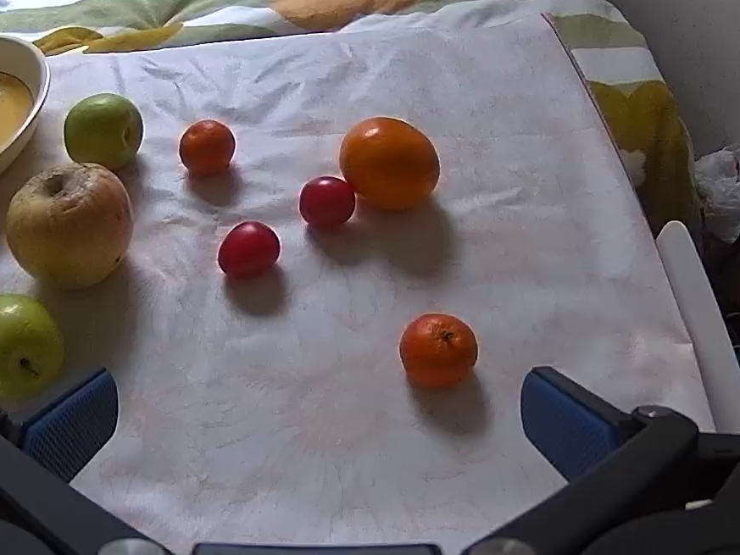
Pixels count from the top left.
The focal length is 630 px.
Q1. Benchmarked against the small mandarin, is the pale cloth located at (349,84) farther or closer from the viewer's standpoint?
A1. farther

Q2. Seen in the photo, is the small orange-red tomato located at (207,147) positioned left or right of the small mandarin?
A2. left

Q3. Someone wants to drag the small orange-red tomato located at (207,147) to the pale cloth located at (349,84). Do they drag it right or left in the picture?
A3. right

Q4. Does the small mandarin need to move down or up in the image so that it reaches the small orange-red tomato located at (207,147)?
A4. up

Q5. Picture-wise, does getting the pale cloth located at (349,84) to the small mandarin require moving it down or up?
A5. down

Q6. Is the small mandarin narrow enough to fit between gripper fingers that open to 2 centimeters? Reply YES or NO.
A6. NO

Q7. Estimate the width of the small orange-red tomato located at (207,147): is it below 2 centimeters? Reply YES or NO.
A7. NO

